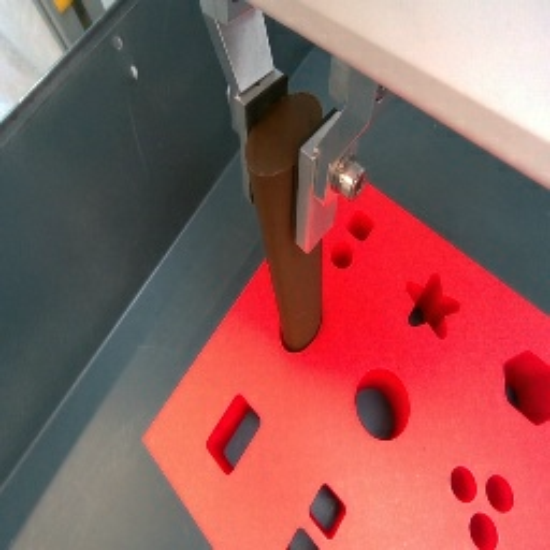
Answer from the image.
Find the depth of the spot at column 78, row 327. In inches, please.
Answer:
11.7
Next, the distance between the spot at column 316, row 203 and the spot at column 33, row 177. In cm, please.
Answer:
22.6
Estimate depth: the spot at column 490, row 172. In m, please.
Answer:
0.326
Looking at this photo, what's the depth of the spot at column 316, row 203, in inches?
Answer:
4.7
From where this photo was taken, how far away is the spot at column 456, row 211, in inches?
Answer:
12.5
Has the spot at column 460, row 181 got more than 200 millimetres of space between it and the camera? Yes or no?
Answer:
Yes.
